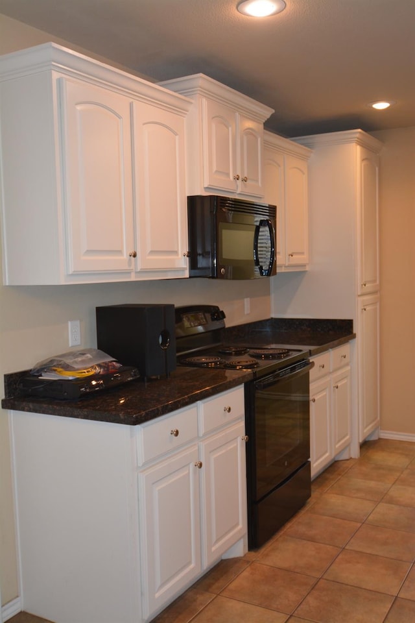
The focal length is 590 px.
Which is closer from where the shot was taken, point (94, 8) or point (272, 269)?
point (94, 8)

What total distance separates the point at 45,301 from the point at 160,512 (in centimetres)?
99

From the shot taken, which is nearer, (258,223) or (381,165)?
(258,223)

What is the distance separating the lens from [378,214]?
4.58m

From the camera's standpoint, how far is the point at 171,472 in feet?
7.48

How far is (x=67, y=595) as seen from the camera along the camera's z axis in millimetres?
2295

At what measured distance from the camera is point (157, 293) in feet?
10.6

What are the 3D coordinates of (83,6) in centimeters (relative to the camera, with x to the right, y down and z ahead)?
(-49, -120, 233)

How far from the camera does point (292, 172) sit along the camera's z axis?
13.3 feet

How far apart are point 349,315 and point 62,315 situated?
2339 mm

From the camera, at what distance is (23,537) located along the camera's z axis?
95.0 inches

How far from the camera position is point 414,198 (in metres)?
4.50

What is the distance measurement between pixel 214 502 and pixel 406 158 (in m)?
3.16

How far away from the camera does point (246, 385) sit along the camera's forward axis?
280 centimetres

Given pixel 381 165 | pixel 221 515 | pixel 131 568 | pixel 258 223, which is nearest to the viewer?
pixel 131 568

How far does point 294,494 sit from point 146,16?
8.11 feet

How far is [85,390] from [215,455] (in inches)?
26.2

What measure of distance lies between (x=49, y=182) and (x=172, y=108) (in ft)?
2.79

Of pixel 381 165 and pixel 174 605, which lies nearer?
pixel 174 605

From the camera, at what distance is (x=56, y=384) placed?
229 cm

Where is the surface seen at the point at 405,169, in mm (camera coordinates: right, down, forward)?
(1517, -1090, 4527)

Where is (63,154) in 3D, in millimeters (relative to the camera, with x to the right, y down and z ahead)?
(-530, -580, 2182)

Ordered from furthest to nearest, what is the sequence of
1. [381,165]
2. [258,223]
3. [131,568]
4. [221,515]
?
[381,165] → [258,223] → [221,515] → [131,568]
